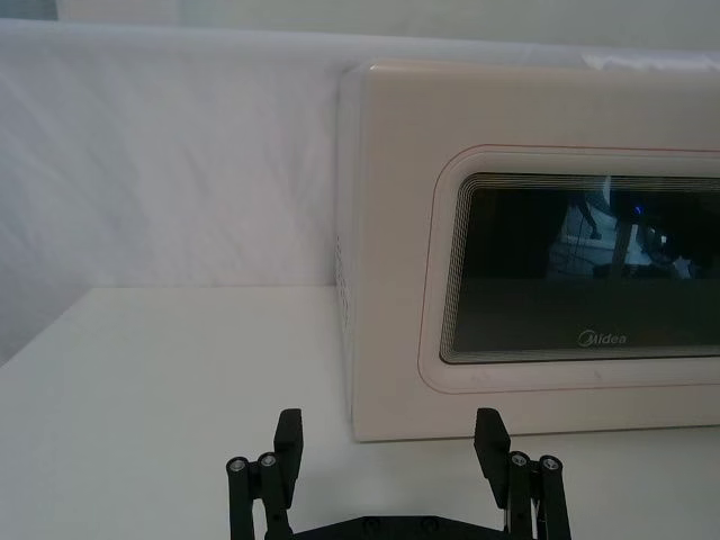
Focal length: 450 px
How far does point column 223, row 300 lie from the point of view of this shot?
I'd say 531 mm.
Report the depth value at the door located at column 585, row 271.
It's 276 mm away.
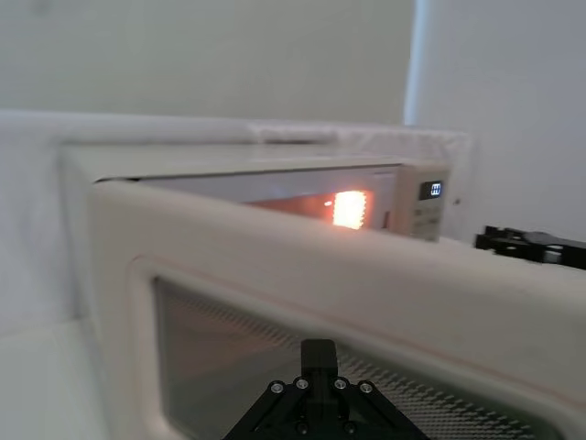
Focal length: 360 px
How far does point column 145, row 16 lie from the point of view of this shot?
I'd say 594 mm.
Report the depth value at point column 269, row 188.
It's 327 mm away.
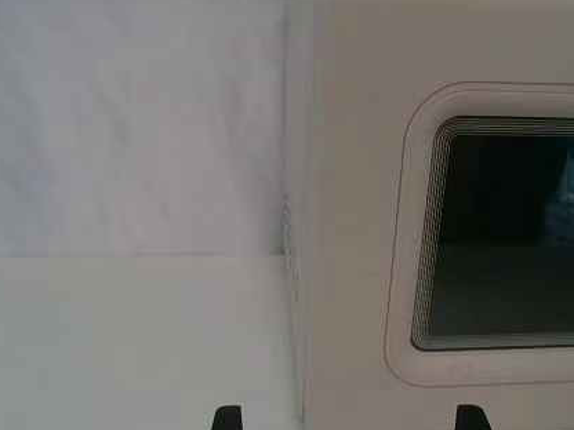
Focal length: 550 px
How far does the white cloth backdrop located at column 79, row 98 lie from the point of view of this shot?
I'd say 515 mm.
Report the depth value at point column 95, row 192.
It's 550 mm away.
